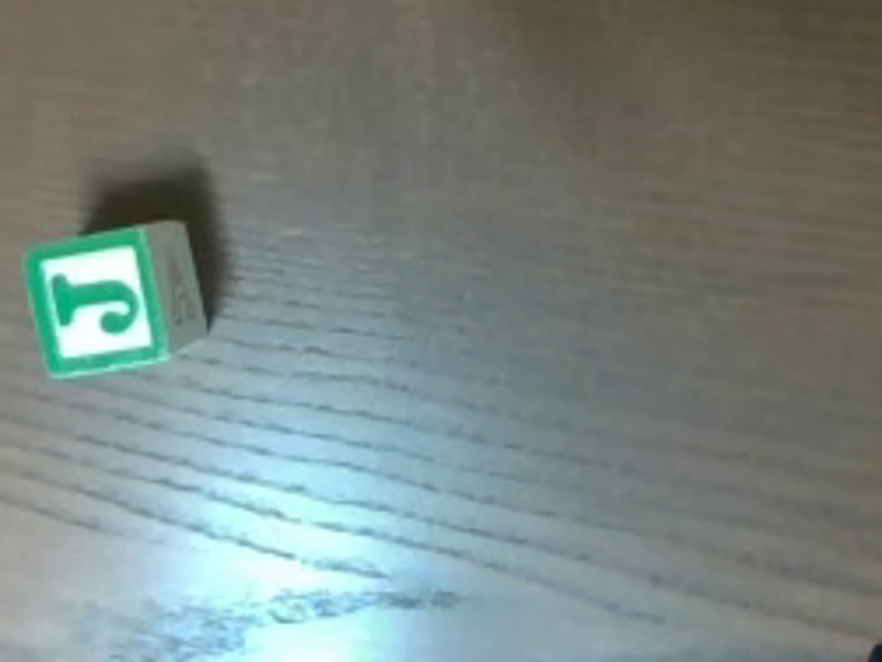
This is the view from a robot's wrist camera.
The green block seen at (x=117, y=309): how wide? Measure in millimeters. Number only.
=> 38
